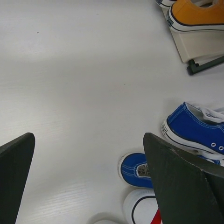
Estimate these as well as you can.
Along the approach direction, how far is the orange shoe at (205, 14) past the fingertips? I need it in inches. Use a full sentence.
Along where the gripper points, the separation between its tips and the orange shoe at (205, 14) is 12.9 inches.
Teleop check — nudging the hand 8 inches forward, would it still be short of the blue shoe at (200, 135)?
nope
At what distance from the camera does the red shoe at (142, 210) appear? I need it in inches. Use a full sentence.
The range from the camera to the red shoe at (142, 210) is 12.8 inches.
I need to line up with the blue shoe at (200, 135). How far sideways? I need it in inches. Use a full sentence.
Laterally, the blue shoe at (200, 135) lies away from the gripper tips by 8.1 inches right.
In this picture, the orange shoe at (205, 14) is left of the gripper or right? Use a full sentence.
Measured against the claw, the orange shoe at (205, 14) lies right.
